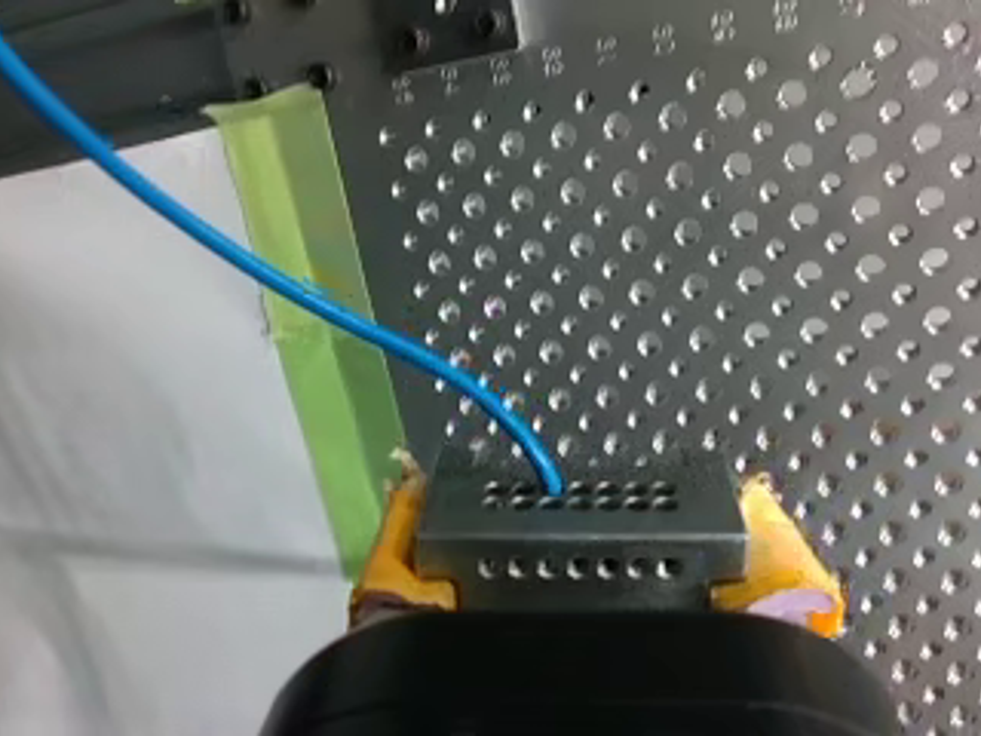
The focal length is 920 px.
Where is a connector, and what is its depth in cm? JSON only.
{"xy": [580, 522], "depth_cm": 11.4}
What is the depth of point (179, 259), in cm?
40.4
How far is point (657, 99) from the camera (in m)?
0.32
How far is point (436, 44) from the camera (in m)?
0.33
